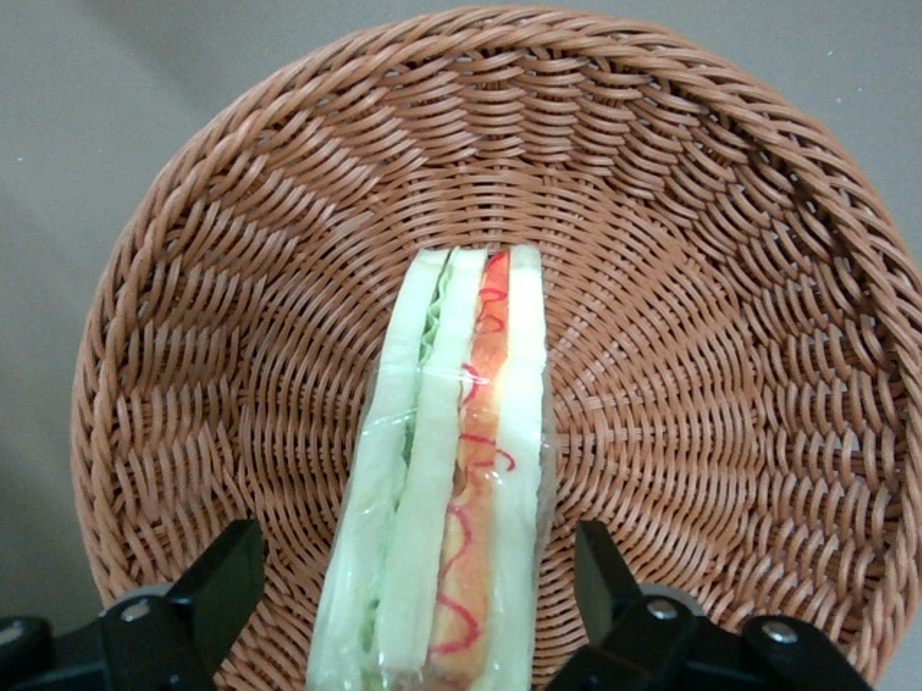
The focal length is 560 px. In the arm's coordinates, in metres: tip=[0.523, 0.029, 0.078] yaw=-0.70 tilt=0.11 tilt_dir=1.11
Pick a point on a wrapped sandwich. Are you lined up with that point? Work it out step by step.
Wrapped sandwich: at (454, 475)
Where the gripper would land: (423, 531)
Error right in the picture ≈ 0.011 m
Error up in the picture ≈ 0.021 m
Picture right, in the arm's axes = (cos(yaw), sin(yaw)) = (cos(-0.70), sin(-0.70)) = (0.765, -0.644)
Picture up, in the arm's axes = (-sin(yaw), cos(yaw)) = (0.644, 0.765)
Move = error right × picture right + error up × picture up = 0.011 × (0.765, -0.644) + 0.021 × (0.644, 0.765) = (0.022, 0.009) m
New position = tip + move = (0.523, 0.029) + (0.022, 0.009) = (0.545, 0.038) m
Length of the move = √(0.022² + 0.009²) = 0.024 m
Lined up (within 0.02 m)? 0.024 ≥ 0.02, so no
